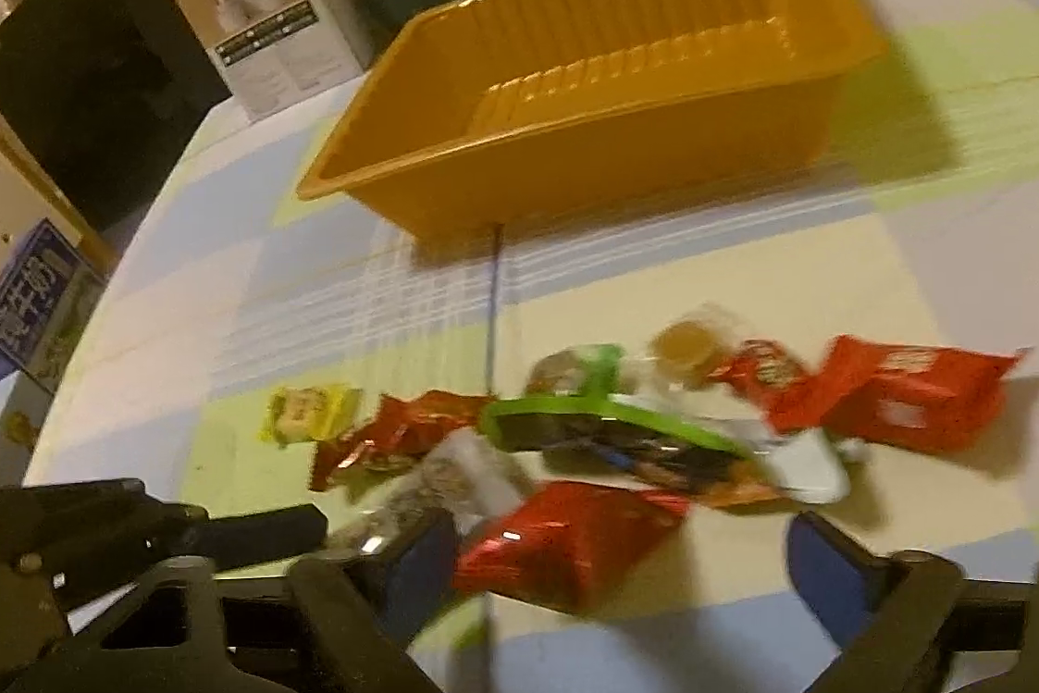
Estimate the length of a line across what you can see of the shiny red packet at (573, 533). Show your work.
Physical size ≈ 3.5 cm
Edge pixels: (564, 612), (579, 482)
Apparent size = √((579 − 564)² + (612 − 482)²) = 131 px
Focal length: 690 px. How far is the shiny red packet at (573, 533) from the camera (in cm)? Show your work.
Depth = focal length × physical size / apparent size = 690 × 3.5 / 131 = 18.4 cm
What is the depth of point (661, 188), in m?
0.312
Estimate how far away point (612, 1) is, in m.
0.401
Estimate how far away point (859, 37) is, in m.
0.235
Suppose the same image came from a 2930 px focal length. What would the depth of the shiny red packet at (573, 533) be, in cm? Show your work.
Depth = focal length × physical size / apparent size = 2930 × 3.5 / 131 = 78.3 cm
